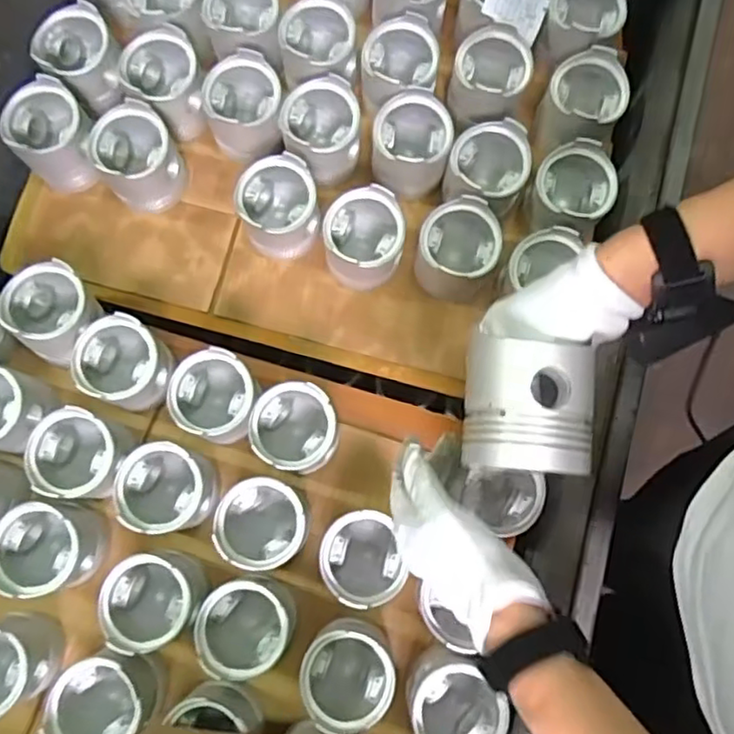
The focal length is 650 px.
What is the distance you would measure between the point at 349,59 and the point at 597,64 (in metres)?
0.270

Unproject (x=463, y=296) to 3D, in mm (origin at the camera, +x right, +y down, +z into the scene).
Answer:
(108, -78, 723)

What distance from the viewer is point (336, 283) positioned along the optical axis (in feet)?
2.419

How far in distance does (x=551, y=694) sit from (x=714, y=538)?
0.459 feet

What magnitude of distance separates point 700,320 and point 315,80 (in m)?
0.462

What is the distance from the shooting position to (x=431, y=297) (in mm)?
726

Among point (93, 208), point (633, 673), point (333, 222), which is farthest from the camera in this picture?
point (93, 208)

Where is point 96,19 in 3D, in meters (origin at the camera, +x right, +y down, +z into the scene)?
(-0.295, -0.380, 0.706)

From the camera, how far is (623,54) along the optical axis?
0.808 metres

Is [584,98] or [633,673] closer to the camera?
[633,673]

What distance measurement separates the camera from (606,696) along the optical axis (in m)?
0.353

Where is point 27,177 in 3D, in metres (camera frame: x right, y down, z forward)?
(-0.400, -0.223, 0.758)

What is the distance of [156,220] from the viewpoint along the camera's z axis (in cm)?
74.4

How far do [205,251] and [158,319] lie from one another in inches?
3.69

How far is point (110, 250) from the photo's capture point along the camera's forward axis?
28.94 inches

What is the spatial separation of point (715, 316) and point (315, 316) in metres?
0.415

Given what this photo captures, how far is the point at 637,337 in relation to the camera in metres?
0.449

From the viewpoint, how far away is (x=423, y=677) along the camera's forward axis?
0.589 meters

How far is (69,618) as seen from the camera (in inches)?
26.19

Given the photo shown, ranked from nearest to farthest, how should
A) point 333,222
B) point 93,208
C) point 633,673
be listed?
point 633,673 < point 333,222 < point 93,208

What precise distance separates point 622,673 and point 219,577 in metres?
0.393

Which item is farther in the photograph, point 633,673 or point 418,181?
point 418,181
